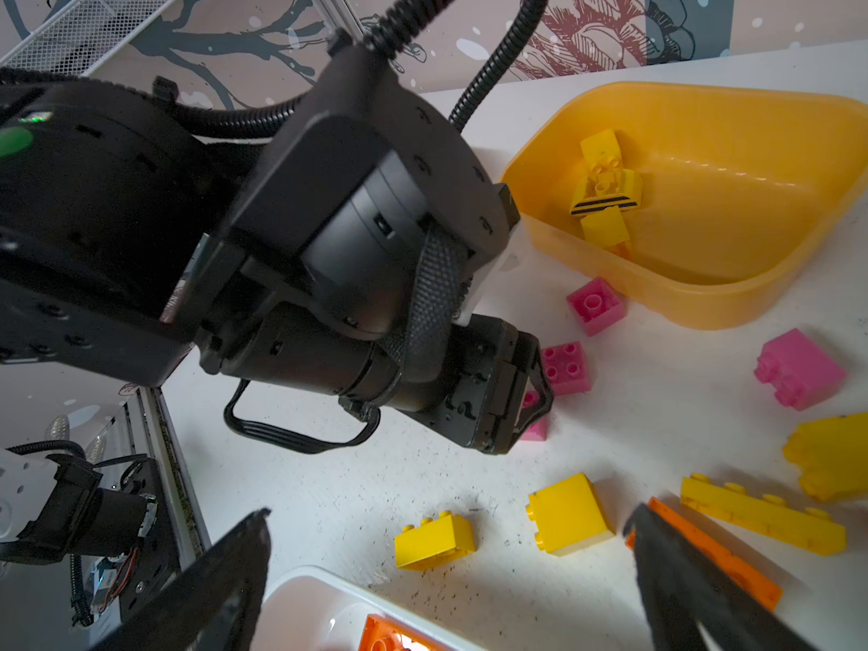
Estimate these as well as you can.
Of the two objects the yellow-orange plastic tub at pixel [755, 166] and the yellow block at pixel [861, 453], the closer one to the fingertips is the yellow block.
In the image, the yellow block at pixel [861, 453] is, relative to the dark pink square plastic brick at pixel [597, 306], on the right.
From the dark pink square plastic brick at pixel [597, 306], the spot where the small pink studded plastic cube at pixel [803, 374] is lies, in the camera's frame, 2.8 inches to the right, 1.5 inches down and 4.0 inches back.
